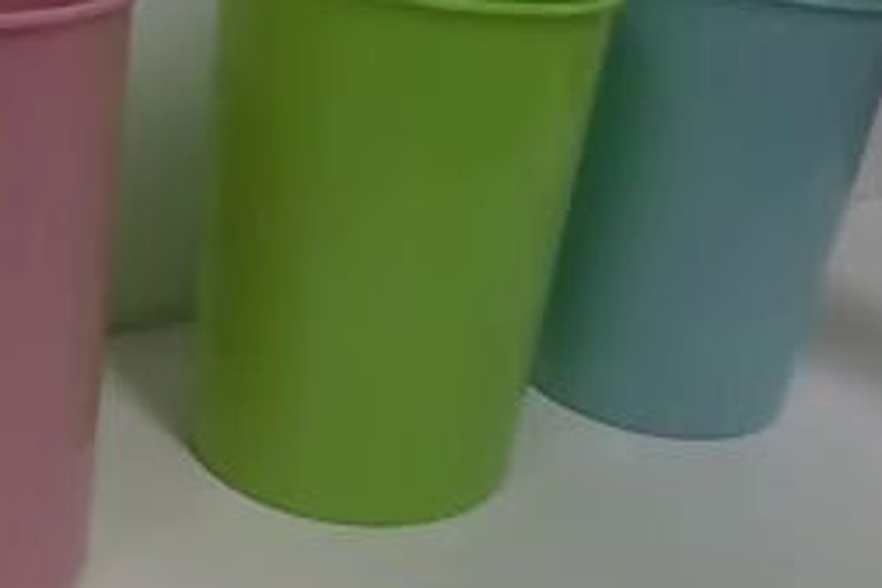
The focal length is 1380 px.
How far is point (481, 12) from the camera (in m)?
0.437
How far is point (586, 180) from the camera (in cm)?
59.9
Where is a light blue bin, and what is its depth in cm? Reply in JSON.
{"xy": [726, 138], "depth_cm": 56.3}
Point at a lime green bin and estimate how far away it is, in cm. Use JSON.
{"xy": [393, 169], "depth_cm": 46.6}
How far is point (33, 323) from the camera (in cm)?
40.1
